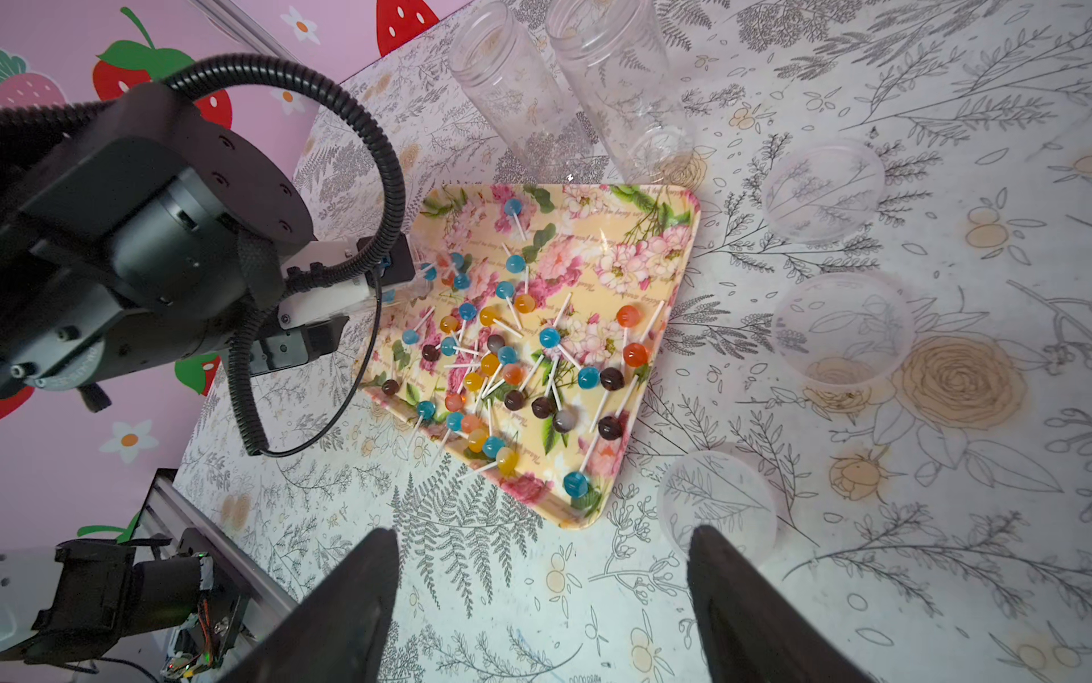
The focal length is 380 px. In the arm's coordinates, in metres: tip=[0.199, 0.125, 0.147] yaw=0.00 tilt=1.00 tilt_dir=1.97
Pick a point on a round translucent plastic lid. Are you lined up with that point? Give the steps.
Round translucent plastic lid: at (824, 186)
Spot straight below the gripper: (675, 536)
Offset right in the picture ≈ 0.107 m
Offset up in the picture ≈ 0.170 m
Picture right, in the arm's axes = (cos(yaw), sin(yaw)) = (cos(0.00), sin(0.00)) = (1.000, 0.000)
Picture up, in the arm's axes = (-sin(yaw), cos(yaw)) = (0.000, 1.000)
Move = offset right × picture right + offset up × picture up = 0.107 × (1.000, 0.000) + 0.170 × (0.000, 1.000) = (0.107, 0.170) m
Goal = tip + move = (0.199, 0.125) + (0.107, 0.170) = (0.306, 0.295) m
Length of the move = √(0.107² + 0.170²) = 0.201 m
Lined up (within 0.02 m)? 0.201 ≥ 0.02, so no
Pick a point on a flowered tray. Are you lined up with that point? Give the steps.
Flowered tray: at (608, 243)
Spot straight below the gripper: (675, 536)
Offset right in the picture ≈ -0.023 m
Offset up in the picture ≈ 0.182 m
Picture right, in the arm's axes = (cos(yaw), sin(yaw)) = (cos(0.00), sin(0.00)) = (1.000, 0.000)
Picture up, in the arm's axes = (-sin(yaw), cos(yaw)) = (0.000, 1.000)
Move = offset right × picture right + offset up × picture up = -0.023 × (1.000, 0.000) + 0.182 × (0.000, 1.000) = (-0.023, 0.182) m
Goal = tip + move = (0.199, 0.125) + (-0.023, 0.182) = (0.176, 0.307) m
Length of the move = √((-0.023)² + 0.182²) = 0.183 m
Lined up (within 0.02 m)? 0.183 ≥ 0.02, so no
